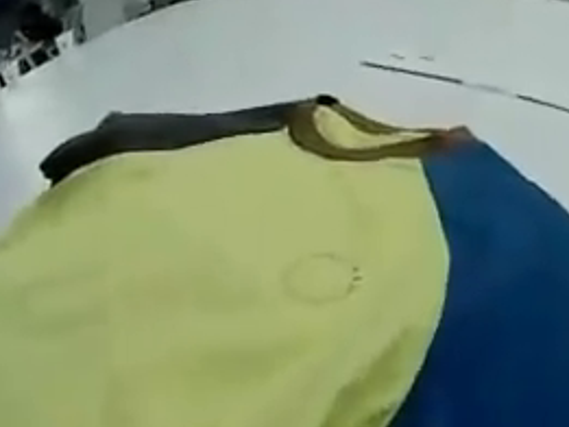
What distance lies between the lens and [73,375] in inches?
7.40

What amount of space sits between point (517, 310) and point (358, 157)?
5.70 inches

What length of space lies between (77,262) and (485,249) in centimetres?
22.9

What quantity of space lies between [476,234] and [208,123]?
246 millimetres

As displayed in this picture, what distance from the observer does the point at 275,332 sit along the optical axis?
17.5 centimetres

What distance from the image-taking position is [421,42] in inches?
20.06

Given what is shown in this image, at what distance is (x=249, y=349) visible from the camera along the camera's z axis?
0.562ft

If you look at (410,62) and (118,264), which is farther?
(410,62)

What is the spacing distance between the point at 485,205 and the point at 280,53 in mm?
422

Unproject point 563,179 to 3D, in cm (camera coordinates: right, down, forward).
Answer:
(15.5, -2.4, 22.6)

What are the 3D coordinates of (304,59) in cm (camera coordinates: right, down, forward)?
(1.3, -17.7, 51.4)

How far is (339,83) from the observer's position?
1.377 feet

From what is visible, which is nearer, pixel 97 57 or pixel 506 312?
pixel 506 312

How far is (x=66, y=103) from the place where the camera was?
0.685 m

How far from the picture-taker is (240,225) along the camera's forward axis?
24.3 centimetres

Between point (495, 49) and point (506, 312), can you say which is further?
point (495, 49)

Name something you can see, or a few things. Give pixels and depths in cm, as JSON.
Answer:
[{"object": "dark grey sleeve", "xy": [164, 136], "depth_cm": 35.8}, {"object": "brown collar", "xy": [360, 136], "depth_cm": 29.7}]

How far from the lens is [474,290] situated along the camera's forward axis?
0.165m
